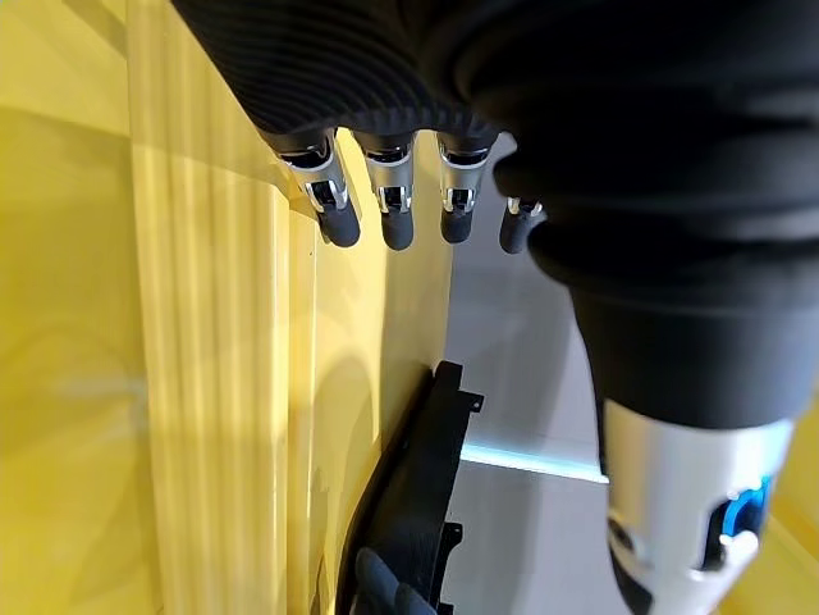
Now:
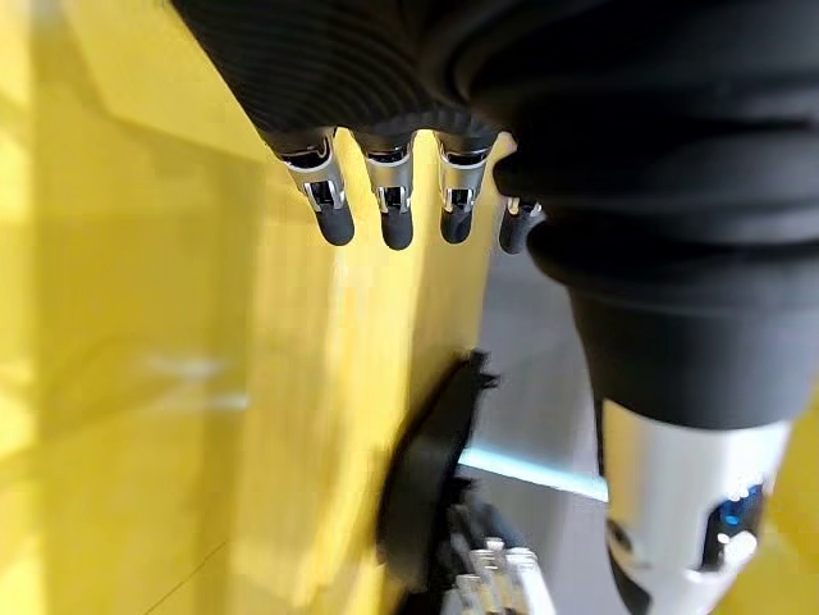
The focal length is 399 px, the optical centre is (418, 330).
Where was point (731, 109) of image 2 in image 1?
on the gripper
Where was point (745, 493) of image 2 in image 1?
on the gripper
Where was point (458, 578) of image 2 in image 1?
out of view
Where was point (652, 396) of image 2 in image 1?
on the gripper
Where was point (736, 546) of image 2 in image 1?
on the gripper
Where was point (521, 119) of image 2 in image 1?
on the gripper
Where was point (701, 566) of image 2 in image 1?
on the gripper
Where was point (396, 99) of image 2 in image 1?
on the gripper
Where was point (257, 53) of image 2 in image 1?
on the gripper
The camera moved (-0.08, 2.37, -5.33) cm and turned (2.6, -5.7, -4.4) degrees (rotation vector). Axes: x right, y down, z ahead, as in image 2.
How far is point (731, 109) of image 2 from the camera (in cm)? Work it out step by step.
In image 1: it moves with the camera, so can't triangulate
Depth by eye ≈ 4.2 cm
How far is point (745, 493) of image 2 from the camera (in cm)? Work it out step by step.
In image 1: it moves with the camera, so can't triangulate
Depth by eye ≈ 5.7 cm
